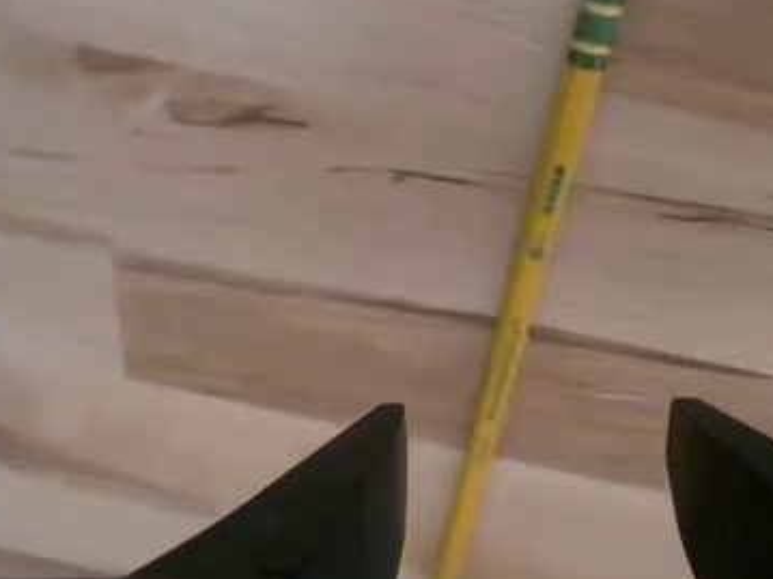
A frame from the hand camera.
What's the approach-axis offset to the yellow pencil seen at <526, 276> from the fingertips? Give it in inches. 2.1 inches
